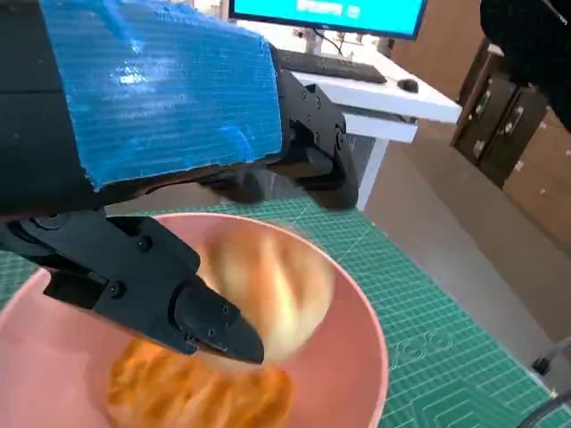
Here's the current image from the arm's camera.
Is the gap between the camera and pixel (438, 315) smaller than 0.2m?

No

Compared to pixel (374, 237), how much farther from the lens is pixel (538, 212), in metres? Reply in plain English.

1.680m more distance.

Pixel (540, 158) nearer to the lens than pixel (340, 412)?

No

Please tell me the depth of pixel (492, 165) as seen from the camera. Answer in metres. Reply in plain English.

2.551m from the camera.

